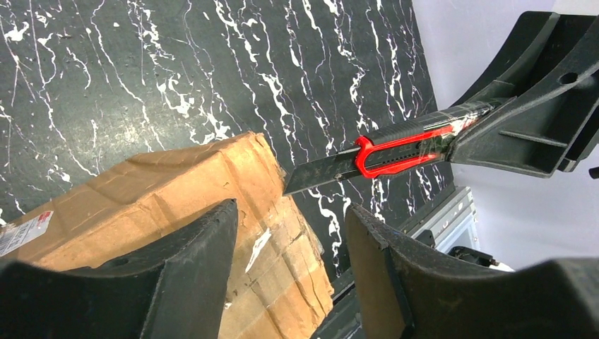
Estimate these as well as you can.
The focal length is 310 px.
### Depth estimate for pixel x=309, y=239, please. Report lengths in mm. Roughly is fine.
Approx. 183 millimeters.

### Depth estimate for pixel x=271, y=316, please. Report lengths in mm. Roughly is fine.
Approx. 166 millimeters.

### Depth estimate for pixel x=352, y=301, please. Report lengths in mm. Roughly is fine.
Approx. 505 millimeters.

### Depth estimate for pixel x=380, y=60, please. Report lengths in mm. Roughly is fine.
Approx. 556 millimeters.

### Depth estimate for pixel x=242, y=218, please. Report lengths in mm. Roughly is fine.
Approx. 155 millimeters.

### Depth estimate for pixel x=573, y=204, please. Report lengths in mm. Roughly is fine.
Approx. 579 millimeters.

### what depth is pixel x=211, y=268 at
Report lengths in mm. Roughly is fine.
Approx. 106 millimeters.

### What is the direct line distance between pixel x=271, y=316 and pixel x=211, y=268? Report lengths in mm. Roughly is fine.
Approx. 77 millimeters.

